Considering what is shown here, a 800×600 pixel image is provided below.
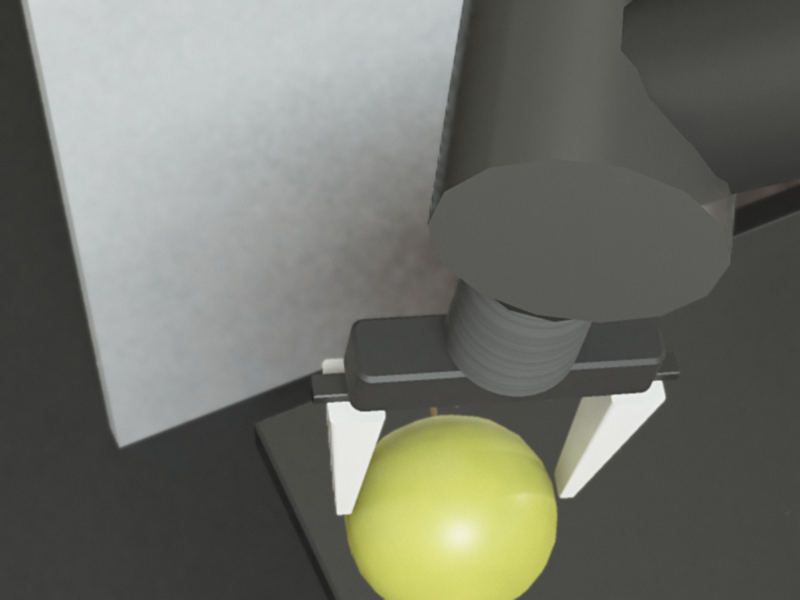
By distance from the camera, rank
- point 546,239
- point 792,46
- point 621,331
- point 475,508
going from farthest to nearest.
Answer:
1. point 475,508
2. point 621,331
3. point 546,239
4. point 792,46

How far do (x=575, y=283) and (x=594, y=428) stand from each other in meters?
0.20

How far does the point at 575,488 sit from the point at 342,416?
0.439ft

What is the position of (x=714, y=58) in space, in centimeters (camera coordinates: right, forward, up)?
(8.6, 69.2, 6.6)

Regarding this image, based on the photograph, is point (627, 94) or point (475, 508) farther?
point (475, 508)

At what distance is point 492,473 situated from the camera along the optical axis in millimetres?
960

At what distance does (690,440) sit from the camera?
4.236 ft

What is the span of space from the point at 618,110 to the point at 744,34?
0.132ft

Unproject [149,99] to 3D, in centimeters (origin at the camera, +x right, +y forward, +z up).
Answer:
(-15.9, 159.9, 12.7)

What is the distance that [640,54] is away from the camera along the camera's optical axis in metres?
0.70

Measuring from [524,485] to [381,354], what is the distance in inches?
4.96

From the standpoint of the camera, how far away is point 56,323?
6.621 feet

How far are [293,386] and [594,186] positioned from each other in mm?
1303

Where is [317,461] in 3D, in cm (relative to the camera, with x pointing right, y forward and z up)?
(-4.2, 128.4, -8.2)

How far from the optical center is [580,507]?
1.27 m

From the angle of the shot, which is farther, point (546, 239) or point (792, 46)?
point (546, 239)

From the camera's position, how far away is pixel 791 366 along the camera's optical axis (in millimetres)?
1313

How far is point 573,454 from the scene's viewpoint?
964mm

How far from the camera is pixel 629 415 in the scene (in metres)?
0.92

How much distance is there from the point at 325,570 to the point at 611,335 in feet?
1.34

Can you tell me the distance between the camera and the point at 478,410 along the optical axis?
129.9 centimetres

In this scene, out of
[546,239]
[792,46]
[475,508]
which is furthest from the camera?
[475,508]
